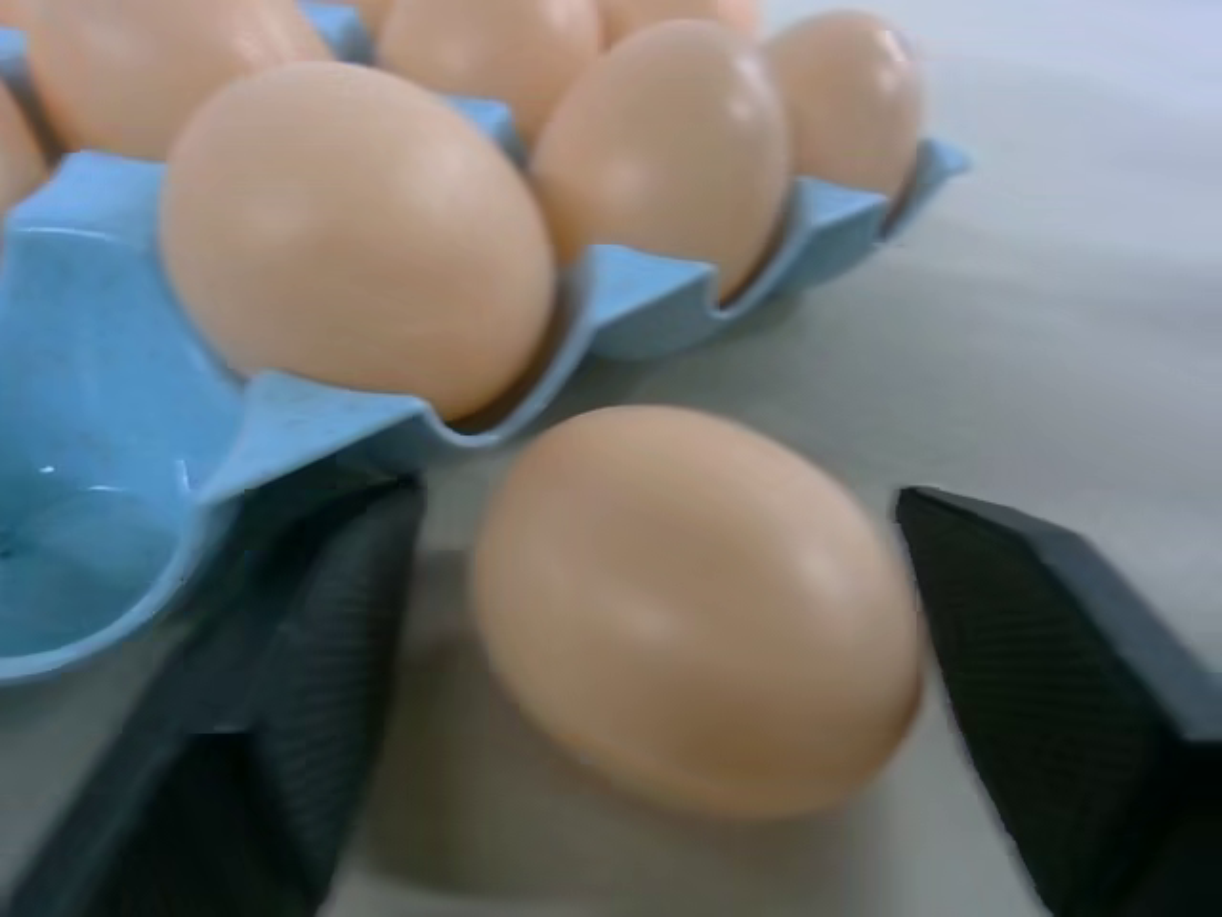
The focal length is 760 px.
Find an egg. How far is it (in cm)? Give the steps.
Pixel: (354, 243)
Opposite edges: (164, 188), (554, 275)
Size in the image = √((554 - 164)² + (275 - 188)²) = 400 px
True size ≈ 4.7 cm
Depth = focal length · true size / size in the image = 760 · 4.7 / 400 = 8.9 cm
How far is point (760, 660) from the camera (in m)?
0.073
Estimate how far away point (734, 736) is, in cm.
7.3
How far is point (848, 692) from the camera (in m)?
0.074
